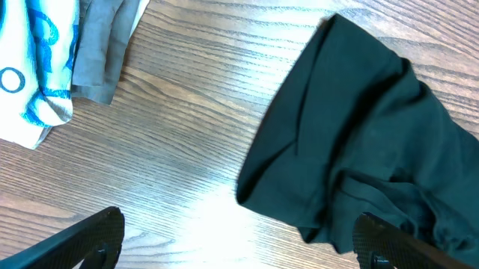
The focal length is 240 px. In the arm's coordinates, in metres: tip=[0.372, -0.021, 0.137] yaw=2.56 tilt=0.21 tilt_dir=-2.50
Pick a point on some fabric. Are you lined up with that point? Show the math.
Fabric: at (361, 149)
Going straight down, the gripper lands at: (228, 132)
Error right in the image ~ 0.134 m
Error up in the image ~ -0.017 m
Image right, in the arm's axes = (cos(yaw), sin(yaw)) = (cos(2.56), sin(2.56)) = (-0.836, 0.549)
Image up, in the arm's axes = (-sin(yaw), cos(yaw)) = (-0.549, -0.836)
Move = error right * image right + error up * image up = 0.134 * (-0.836, 0.549) + (-0.017) * (-0.549, -0.836) = (-0.103, 0.088) m
Goal = tip + move = (0.372, -0.021) + (-0.103, 0.088) = (0.269, 0.067) m
Length of the move = sqrt((-0.103)**2 + 0.088**2) = 0.135 m
Lined up (within 0.02 m)? 0.135 >= 0.02, so no
